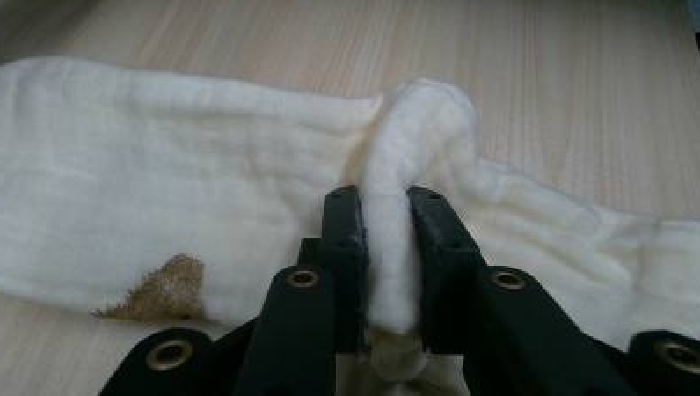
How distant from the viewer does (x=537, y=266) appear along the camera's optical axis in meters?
0.097

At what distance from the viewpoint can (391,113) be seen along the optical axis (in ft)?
0.386

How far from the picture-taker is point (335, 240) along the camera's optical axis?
0.079 metres

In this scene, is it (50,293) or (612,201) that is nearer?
(50,293)

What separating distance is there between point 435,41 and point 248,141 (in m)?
0.097

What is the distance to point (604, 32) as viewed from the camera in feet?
0.566

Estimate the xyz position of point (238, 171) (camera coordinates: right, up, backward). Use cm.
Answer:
(-3.1, 0.7, -10.4)

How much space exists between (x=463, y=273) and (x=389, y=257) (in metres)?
0.018

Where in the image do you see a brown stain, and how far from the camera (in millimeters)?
[159,289], 86 millimeters

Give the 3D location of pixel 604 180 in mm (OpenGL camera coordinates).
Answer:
(91, 6, -135)

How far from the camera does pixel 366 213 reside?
9.5 centimetres

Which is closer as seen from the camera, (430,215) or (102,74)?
(430,215)

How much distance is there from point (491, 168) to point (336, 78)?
6.9 cm

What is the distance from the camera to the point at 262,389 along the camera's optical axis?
0.156 feet

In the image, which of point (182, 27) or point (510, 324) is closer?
point (510, 324)

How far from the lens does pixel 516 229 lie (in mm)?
101

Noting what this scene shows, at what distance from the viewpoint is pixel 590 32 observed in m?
0.172

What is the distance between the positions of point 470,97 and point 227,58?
0.095m
